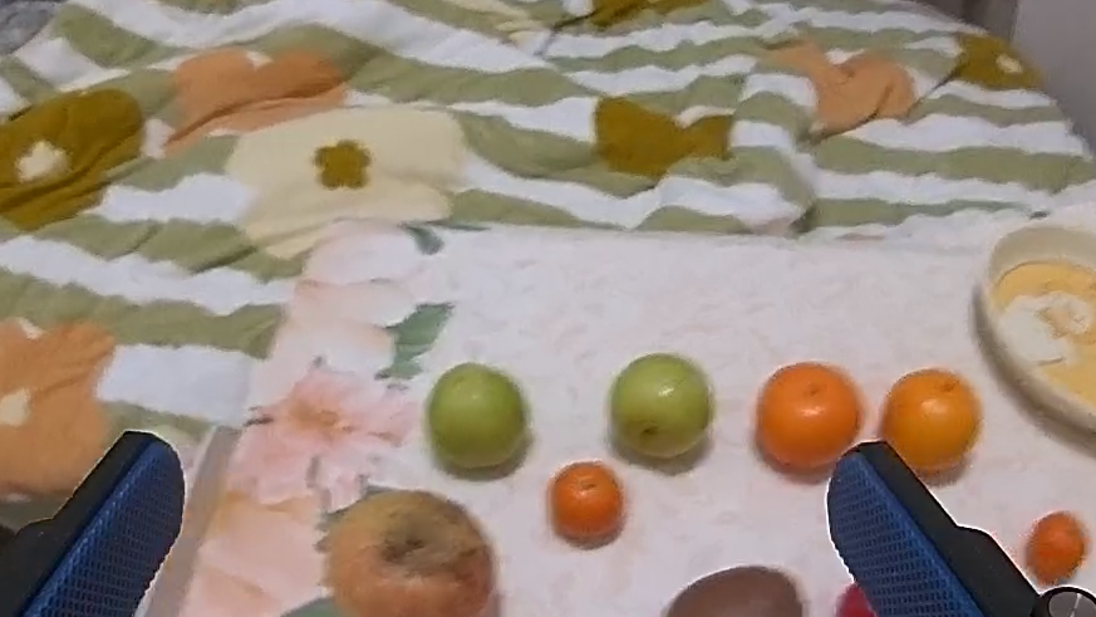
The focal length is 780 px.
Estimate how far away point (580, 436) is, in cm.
40.1
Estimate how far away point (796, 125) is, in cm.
91.0
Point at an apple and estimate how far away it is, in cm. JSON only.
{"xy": [657, 402], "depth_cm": 36.6}
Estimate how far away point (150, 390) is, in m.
0.66
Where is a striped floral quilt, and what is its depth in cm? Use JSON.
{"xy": [58, 254], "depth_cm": 79.6}
